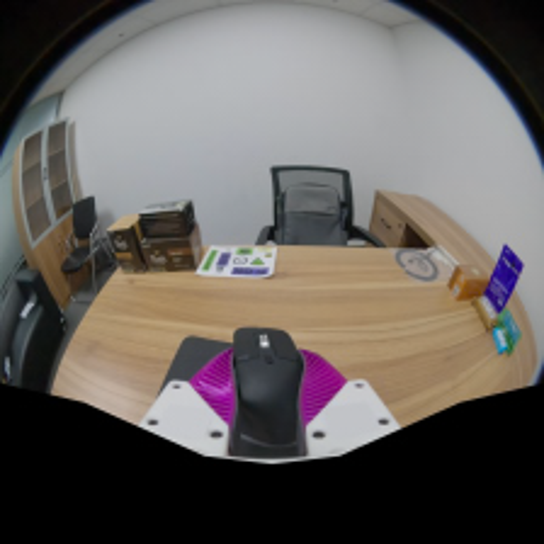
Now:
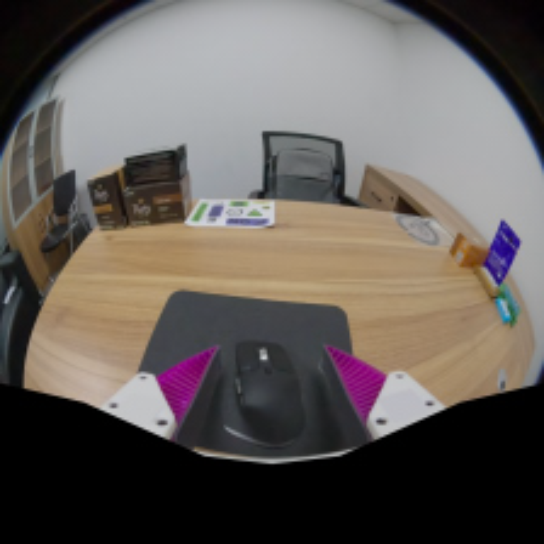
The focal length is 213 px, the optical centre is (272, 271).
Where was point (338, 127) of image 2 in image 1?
[348, 152]
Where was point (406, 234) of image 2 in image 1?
[403, 272]
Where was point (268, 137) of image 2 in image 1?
[276, 172]
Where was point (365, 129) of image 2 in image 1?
[374, 152]
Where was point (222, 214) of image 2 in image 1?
[229, 263]
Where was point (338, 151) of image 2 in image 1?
[346, 181]
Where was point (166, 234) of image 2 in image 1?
[180, 282]
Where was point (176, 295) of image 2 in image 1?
[187, 340]
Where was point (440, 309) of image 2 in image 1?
[422, 351]
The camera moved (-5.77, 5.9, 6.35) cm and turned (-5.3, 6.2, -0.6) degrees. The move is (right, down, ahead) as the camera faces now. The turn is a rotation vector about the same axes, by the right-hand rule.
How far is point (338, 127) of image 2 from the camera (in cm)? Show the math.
Match in image 1: (348, 152)
Lens distortion: too large to triangulate
Depth by eye ≈ 128.7 cm
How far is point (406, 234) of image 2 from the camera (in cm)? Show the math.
Match in image 1: (403, 272)
Lens distortion: too large to triangulate
Depth by eye ≈ 49.7 cm
